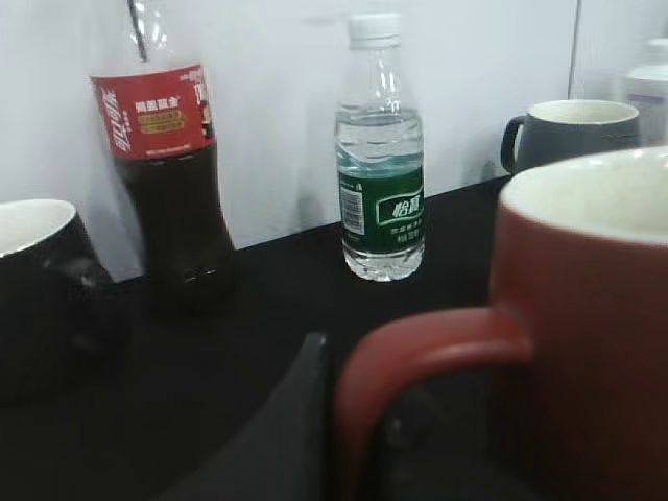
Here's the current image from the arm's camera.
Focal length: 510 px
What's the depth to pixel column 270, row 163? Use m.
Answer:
0.405
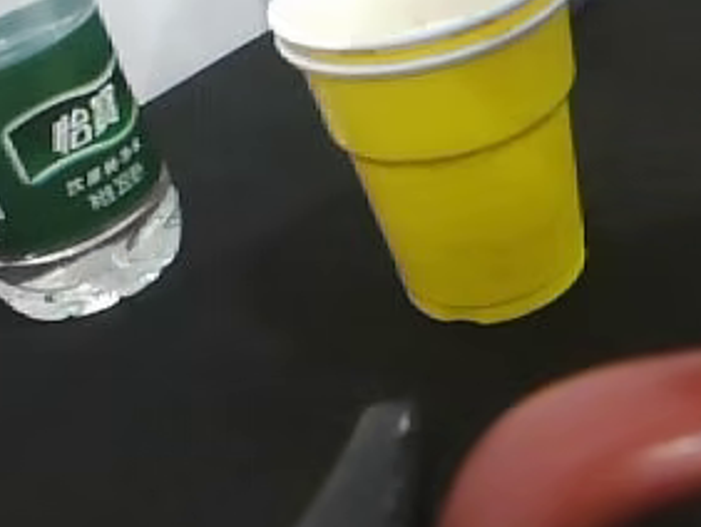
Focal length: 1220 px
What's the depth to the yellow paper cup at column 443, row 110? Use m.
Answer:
0.264
